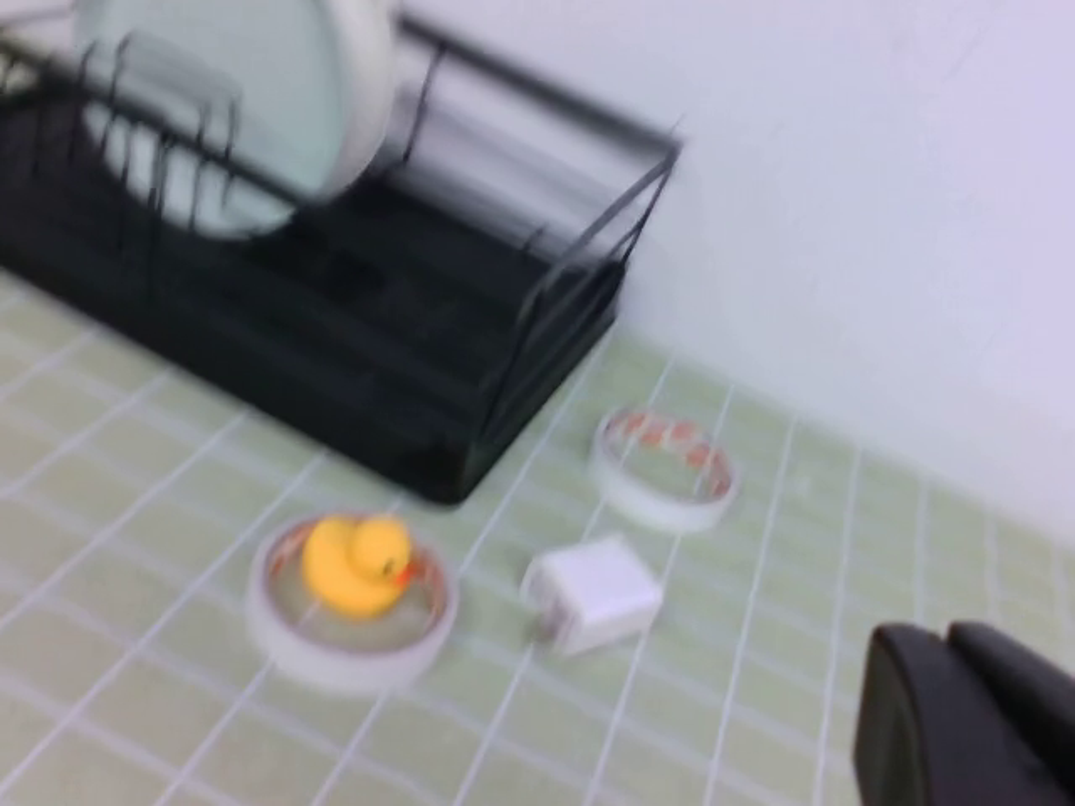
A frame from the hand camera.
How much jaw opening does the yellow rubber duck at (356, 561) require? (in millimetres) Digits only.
45
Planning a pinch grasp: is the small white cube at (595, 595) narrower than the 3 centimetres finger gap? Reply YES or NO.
NO.
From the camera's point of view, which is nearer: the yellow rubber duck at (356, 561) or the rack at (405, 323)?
yellow rubber duck
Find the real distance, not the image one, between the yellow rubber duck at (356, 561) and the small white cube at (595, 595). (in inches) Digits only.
4
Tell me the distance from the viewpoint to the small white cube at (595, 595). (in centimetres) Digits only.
45
